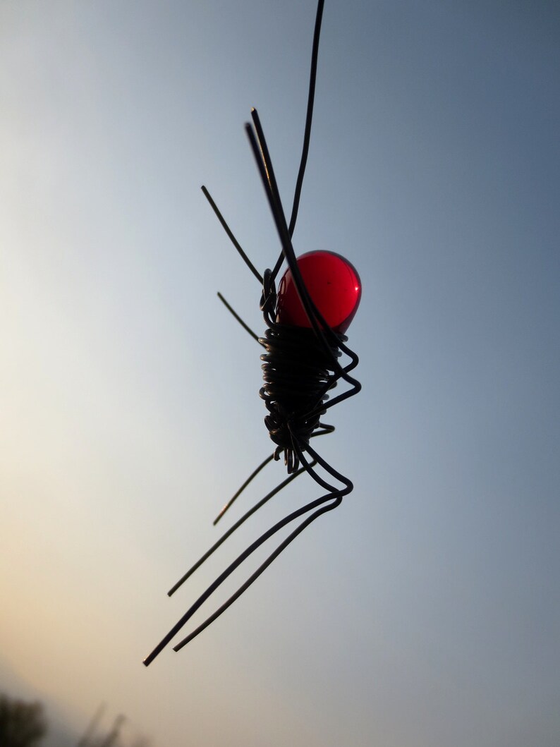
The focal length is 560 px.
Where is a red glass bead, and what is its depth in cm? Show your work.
Location: (321, 290)
Opposite edges: (276, 307), (359, 277)
Size in the image = sqrt((359 - 276)**2 + (307 - 277)**2) = 88 px
True size ~ 1.7 cm
Depth = focal length * true size / size in the image = 560 * 1.7 / 88 = 10.8 cm
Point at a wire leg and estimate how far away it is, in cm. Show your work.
Location: (234, 527)
Opposite edges: (167, 593), (315, 461)
Size in the image = sqrt((315 - 167)**2 + (593 - 461)**2) = 198 px
True size ~ 3.4 cm
Depth = focal length * true size / size in the image = 560 * 3.4 / 198 = 9.6 cm
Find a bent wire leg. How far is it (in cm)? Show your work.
Location: (250, 549)
Opposite edges: (144, 663), (345, 478)
Size in the image = sqrt((345 - 144)**2 + (663 - 478)**2) = 273 px
True size ~ 4.4 cm
Depth = focal length * true size / size in the image = 560 * 4.4 / 273 = 9.0 cm
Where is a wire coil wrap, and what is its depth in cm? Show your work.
Location: (293, 379)
Opposite edges: (270, 269), (298, 465)
Size in the image = sqrt((298 - 270)**2 + (465 - 269)**2) = 198 px
True size ~ 3.6 cm
Depth = focal length * true size / size in the image = 560 * 3.6 / 198 = 10.2 cm
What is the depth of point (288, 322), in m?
0.11
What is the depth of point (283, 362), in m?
0.10
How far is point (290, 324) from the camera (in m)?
0.10
